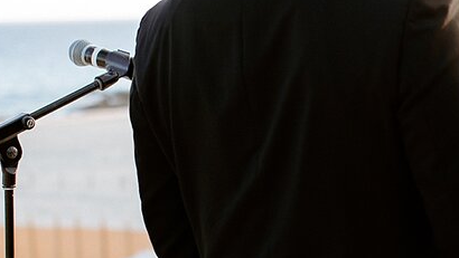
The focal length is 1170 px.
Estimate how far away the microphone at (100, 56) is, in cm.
214.1
